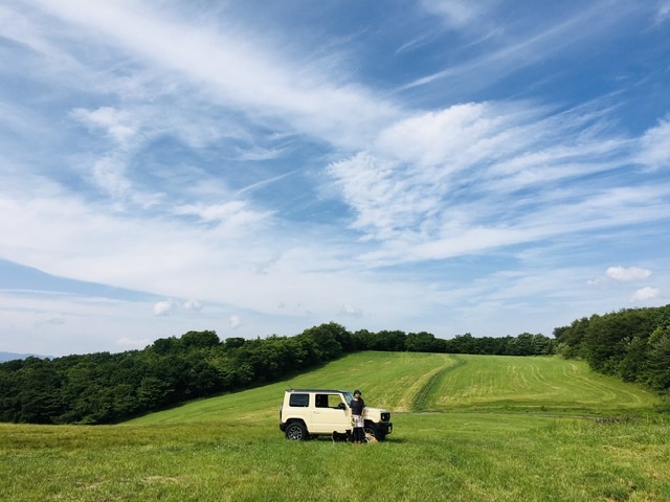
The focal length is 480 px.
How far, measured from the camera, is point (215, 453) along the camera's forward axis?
682 inches

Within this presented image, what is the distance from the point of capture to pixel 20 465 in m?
15.0

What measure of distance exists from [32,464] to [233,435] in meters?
11.6

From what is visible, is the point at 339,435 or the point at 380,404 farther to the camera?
the point at 380,404

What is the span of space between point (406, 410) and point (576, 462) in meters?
54.9

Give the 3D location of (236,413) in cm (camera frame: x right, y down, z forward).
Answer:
(-1488, 2448, 7288)

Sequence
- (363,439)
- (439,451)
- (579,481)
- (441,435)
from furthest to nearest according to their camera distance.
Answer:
(441,435) → (363,439) → (439,451) → (579,481)

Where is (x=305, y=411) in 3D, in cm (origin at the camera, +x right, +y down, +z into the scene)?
(-142, 766, 2311)

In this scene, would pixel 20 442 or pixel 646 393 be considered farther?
pixel 646 393

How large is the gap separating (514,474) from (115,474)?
35.9ft

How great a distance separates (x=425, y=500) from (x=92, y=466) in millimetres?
10163

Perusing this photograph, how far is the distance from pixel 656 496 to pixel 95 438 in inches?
975

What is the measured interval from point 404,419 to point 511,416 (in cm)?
1333

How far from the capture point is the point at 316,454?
17.3 meters

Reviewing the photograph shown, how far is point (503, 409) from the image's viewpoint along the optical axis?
64.1 m

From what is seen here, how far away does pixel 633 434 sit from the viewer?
1977 centimetres

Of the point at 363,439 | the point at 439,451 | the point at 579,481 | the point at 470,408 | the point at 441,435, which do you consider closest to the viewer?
the point at 579,481

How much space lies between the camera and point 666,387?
75.6m

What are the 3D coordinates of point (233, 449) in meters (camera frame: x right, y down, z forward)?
(-3.95, 7.77, 18.97)

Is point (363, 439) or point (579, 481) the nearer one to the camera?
point (579, 481)

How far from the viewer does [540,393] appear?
76.2m

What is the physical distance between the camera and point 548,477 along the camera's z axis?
42.0ft

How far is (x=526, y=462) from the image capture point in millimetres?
14883
